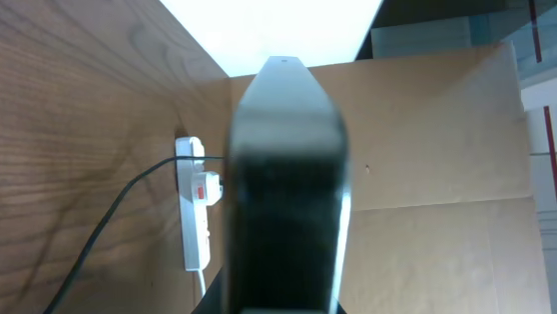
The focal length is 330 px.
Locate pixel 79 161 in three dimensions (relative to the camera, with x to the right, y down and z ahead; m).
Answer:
(-0.175, 0.004, 0.280)

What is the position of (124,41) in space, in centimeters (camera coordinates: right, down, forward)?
(-18.1, -13.5, 37.0)

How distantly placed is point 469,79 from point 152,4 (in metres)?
0.782

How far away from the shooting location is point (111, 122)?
333 millimetres

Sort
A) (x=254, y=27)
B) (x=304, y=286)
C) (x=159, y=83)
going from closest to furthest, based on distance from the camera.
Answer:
(x=304, y=286) < (x=159, y=83) < (x=254, y=27)

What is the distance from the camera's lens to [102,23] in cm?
33.0

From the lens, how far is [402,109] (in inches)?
34.15

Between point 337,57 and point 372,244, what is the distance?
1.667 feet

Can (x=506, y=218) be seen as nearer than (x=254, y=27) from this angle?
No

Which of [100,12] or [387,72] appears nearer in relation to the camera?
[100,12]

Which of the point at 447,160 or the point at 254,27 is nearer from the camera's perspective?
the point at 254,27

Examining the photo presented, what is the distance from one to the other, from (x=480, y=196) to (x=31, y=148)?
3.087 feet

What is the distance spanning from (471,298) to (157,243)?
32.52 inches

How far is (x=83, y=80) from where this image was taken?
11.53 inches

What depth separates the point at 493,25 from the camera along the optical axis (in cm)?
259.1

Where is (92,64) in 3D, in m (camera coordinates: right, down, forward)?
(-0.182, -0.090, 0.308)

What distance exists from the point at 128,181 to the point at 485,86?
2.875 feet

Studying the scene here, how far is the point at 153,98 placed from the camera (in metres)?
0.436

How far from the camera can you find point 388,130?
874 millimetres

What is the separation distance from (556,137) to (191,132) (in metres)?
3.098

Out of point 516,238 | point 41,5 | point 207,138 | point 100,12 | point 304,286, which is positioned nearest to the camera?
point 304,286

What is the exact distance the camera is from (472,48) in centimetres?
84.0

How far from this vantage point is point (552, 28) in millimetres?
2423
